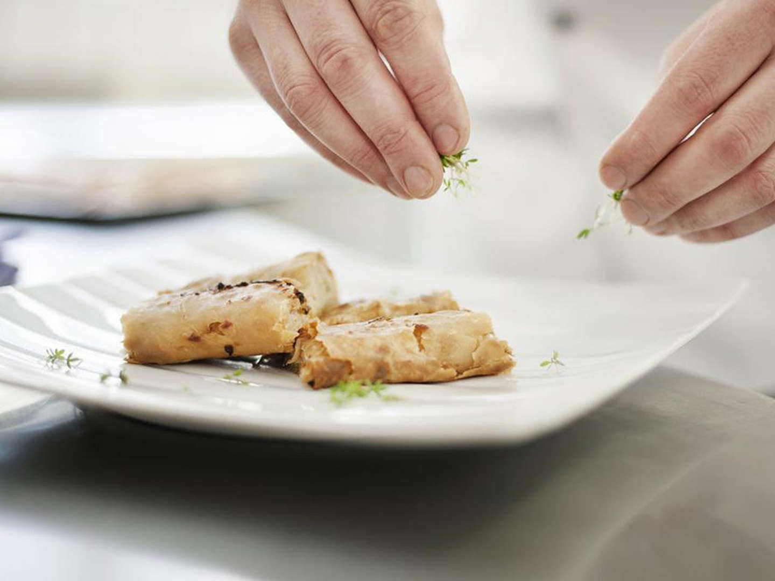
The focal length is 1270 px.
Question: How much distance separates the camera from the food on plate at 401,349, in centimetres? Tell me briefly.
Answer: Estimated at 43.6cm.

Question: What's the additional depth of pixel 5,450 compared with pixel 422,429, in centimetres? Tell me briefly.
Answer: Pixel 5,450 is 5.8cm farther back.

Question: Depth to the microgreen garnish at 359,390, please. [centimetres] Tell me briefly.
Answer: It's 40.5cm away.

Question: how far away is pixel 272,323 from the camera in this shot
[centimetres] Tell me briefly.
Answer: I'd say 44.9cm.

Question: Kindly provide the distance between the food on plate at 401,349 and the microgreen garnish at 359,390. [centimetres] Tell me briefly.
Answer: 3.6cm or so.

